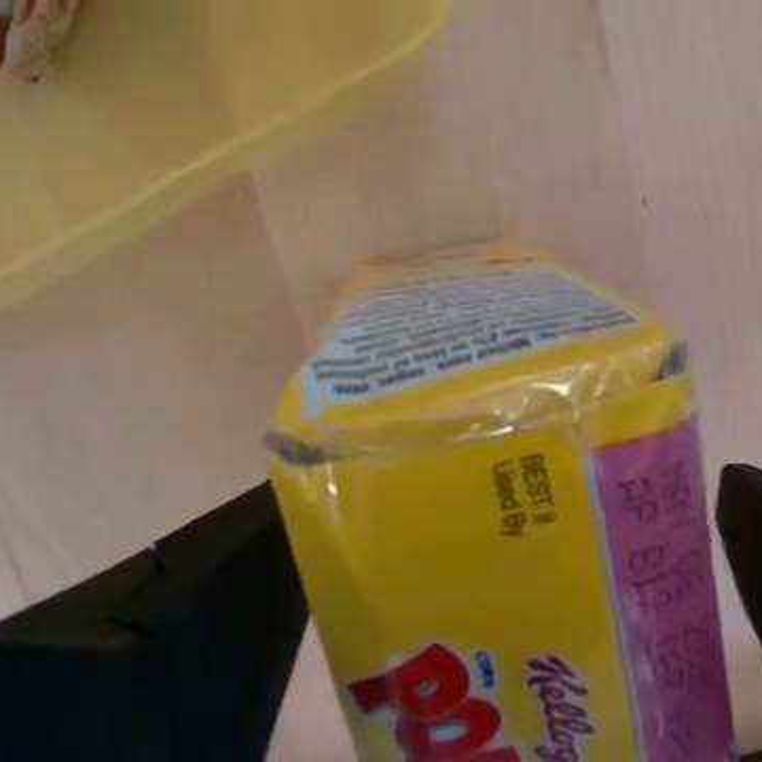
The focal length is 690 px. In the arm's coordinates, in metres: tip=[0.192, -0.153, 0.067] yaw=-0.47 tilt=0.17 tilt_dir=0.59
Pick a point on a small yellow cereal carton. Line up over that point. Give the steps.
Small yellow cereal carton: pixel (492, 528)
Going straight down, the gripper lands at: (534, 495)
Error right in the picture: about -0.012 m
Error up in the picture: about 0.014 m (measured in the arm's xy plane; from this camera angle, the point appears below the landing spot)
Picture right, in the arm's axes = (cos(yaw), sin(yaw)) = (cos(-0.47), sin(-0.47)) = (0.892, -0.453)
Picture up, in the arm's axes = (-sin(yaw), cos(yaw)) = (0.453, 0.892)
Move = error right * picture right + error up * picture up = -0.012 * (0.892, -0.453) + 0.014 * (0.453, 0.892) = (-0.004, 0.018) m
New position = tip + move = (0.192, -0.153) + (-0.004, 0.018) = (0.188, -0.135) m
Length of the move = sqrt((-0.004)^2 + 0.018^2) = 0.018 m
Lined up before the move (within 0.02 m)? 0.018 < 0.02, so yes
